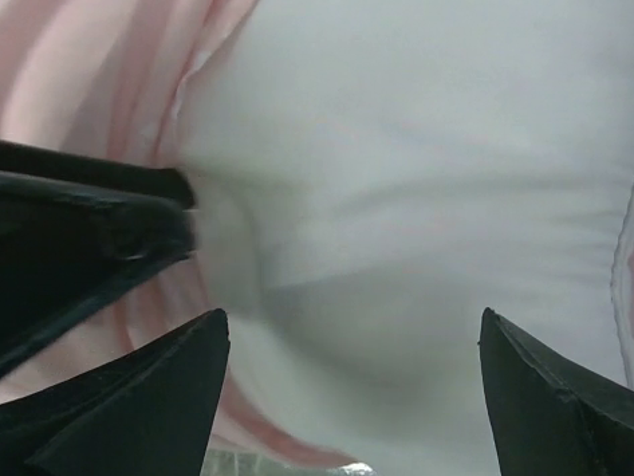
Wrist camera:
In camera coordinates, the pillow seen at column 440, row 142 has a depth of 7.1 inches.
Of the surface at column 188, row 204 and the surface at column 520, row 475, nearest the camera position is the surface at column 520, row 475.
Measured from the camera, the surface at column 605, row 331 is 7.0 inches away.
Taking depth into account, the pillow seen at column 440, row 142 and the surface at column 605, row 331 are 3.5 inches apart.
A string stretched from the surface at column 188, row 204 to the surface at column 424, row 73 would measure 3.6 inches.
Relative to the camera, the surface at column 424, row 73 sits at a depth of 7.1 inches.
